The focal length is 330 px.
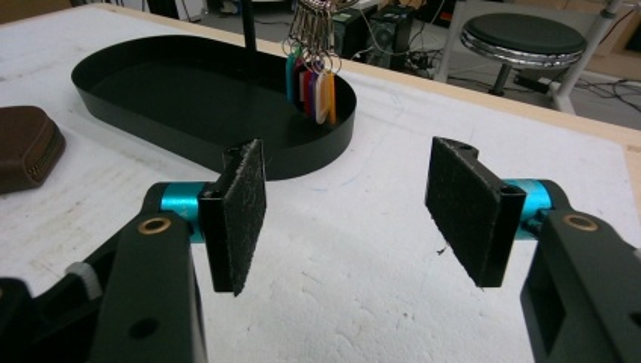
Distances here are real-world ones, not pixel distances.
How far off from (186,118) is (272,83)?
10.1cm

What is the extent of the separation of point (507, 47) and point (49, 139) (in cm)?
96.2

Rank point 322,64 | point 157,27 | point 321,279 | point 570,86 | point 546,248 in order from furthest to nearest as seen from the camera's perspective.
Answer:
point 570,86 → point 157,27 → point 322,64 → point 321,279 → point 546,248

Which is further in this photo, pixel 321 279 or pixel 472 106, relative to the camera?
pixel 472 106

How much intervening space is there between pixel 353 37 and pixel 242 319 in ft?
5.12

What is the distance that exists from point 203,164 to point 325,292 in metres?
0.14

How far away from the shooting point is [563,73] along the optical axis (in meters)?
1.71

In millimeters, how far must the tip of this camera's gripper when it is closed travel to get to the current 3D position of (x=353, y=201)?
126

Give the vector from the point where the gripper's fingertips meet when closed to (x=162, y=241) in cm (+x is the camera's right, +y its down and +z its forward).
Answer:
(-4.1, 0.6, -4.6)

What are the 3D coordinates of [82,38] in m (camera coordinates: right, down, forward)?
(-0.339, -0.203, 0.464)

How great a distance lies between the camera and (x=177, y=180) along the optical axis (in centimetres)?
25.0

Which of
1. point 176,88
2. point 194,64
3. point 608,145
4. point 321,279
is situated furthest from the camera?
point 194,64

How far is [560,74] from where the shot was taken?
5.610 ft

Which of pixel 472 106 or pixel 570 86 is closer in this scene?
pixel 472 106

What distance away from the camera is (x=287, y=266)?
0.645ft

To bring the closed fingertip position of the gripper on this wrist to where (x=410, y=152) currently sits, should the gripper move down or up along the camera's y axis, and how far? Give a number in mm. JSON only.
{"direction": "up", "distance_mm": 31}

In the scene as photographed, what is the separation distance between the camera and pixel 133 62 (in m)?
0.39

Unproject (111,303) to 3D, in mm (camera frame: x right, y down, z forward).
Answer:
(-33, 19, 52)

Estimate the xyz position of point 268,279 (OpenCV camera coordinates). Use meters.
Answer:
(-0.030, 0.057, 0.190)

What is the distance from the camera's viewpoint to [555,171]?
10.56 inches

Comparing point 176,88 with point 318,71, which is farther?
point 176,88

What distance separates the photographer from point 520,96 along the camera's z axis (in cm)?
168.9

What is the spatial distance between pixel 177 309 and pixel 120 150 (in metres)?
0.27

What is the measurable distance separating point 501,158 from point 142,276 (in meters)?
0.29

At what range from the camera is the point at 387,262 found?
0.658 ft

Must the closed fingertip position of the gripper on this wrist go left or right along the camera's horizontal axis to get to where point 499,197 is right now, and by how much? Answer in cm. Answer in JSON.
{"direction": "right", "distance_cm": 3.1}

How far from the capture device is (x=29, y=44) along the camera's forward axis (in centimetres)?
44.4
